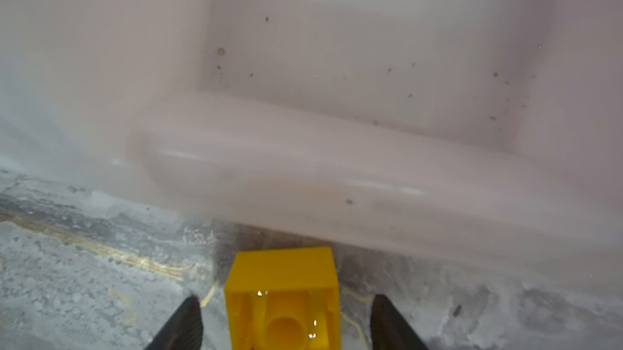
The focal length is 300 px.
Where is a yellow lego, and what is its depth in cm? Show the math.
Position in the image: (284, 343)
Endpoints: (230, 336), (340, 330)
Span in pixels = sqrt((340 - 230)^2 + (336 - 330)^2) = 110 px
Real span: about 3.1 cm
Distance = focal length * real span / span in pixels = 300 * 3.1 / 110 = 8.5 cm
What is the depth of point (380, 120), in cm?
9.4
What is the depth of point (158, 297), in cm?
11.1
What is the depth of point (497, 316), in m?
0.106
